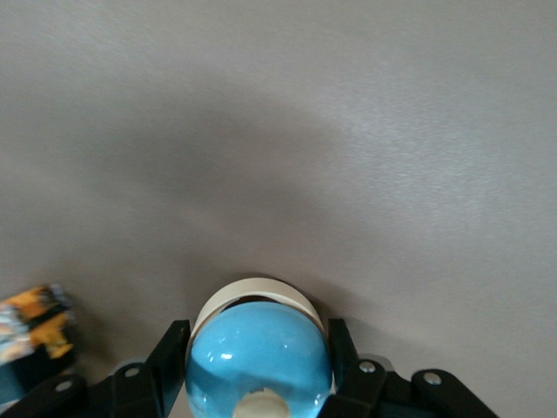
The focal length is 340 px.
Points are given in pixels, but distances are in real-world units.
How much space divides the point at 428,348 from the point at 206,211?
0.121m

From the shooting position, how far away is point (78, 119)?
0.476 ft

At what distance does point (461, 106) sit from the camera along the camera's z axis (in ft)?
0.449

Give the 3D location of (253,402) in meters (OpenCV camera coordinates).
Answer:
(-0.009, 0.064, 0.112)

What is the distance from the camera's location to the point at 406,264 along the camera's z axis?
150 mm

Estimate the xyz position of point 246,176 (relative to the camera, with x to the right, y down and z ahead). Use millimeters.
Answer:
(-15, -15, 146)

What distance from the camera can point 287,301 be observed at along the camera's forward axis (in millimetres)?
141

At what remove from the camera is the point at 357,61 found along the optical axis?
0.445 ft

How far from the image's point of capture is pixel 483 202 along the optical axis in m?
0.143

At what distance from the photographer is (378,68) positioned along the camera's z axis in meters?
0.136

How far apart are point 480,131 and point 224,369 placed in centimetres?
13.8

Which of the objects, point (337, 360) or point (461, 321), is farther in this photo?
point (461, 321)

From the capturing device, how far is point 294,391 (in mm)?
118

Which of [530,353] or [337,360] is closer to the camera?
[337,360]

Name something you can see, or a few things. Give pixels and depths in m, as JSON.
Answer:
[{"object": "orange-and-red toy", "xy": [36, 321], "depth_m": 0.142}]

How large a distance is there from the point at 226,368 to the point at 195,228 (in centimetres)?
6.1

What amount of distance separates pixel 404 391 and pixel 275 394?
4.2cm
